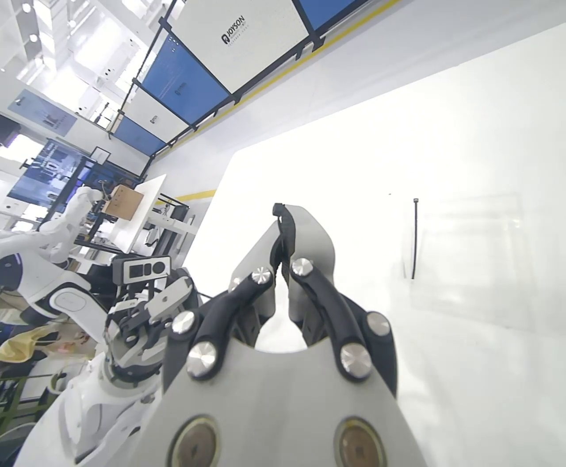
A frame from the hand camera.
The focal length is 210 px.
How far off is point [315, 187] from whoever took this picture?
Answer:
0.4 m
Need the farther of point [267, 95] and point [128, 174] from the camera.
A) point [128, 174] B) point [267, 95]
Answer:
A
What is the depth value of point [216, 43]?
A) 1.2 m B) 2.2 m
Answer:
B
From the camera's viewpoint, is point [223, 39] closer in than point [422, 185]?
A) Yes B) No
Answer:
B
